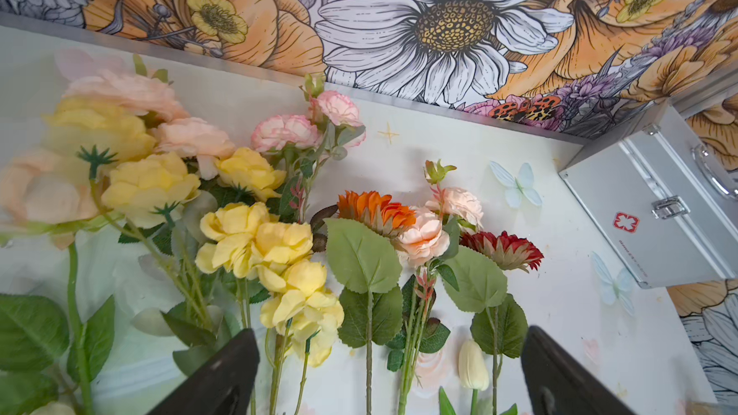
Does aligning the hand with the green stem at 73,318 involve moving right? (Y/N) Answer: N
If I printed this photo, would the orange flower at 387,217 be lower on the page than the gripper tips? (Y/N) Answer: N
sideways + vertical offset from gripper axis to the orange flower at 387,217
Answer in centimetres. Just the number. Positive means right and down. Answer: [-0.7, 6.5]
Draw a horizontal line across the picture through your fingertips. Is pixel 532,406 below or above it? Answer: below
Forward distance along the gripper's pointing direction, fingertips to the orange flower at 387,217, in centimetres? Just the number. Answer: 17.5
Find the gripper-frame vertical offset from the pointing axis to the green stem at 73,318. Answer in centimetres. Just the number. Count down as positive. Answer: 8.5
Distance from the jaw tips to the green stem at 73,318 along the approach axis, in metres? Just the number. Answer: 0.079
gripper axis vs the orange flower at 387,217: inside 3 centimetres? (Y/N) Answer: N
